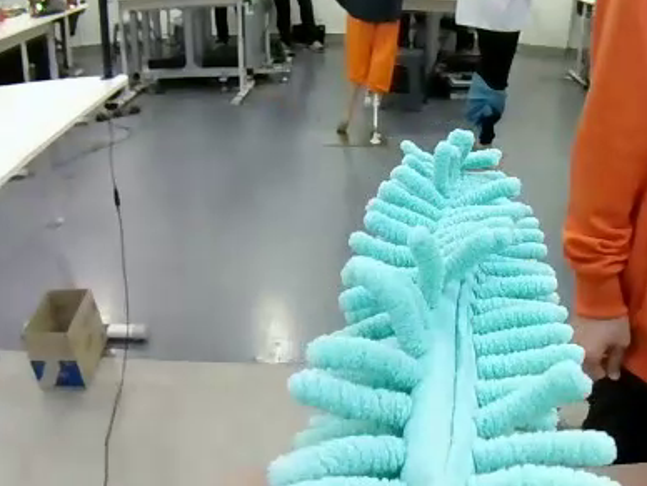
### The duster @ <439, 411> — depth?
114 mm

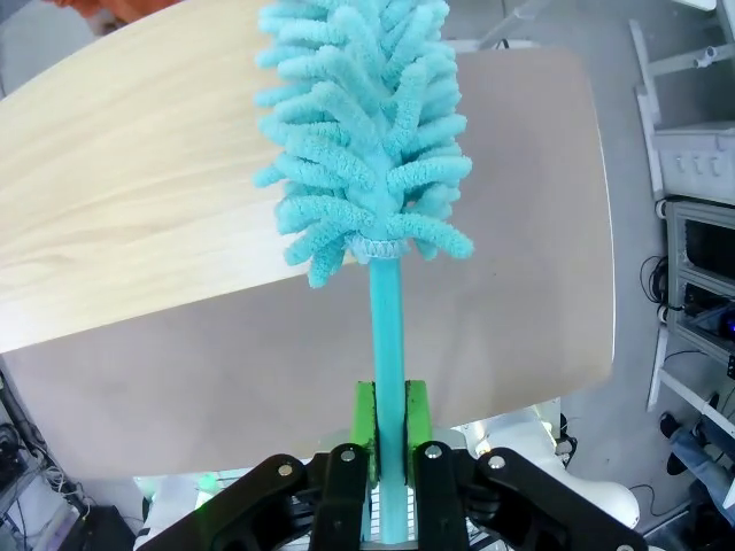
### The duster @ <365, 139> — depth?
106 mm

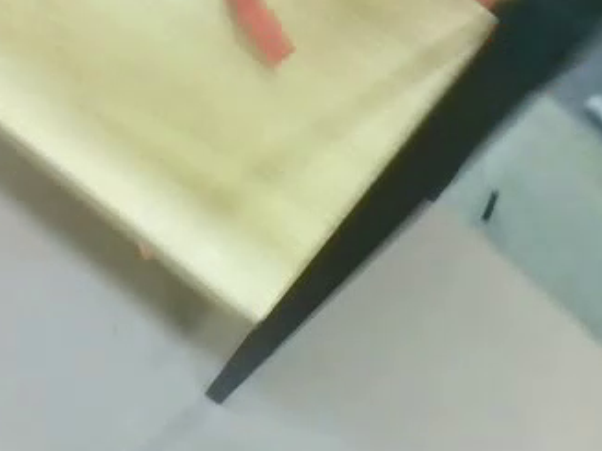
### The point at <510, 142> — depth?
1631 mm

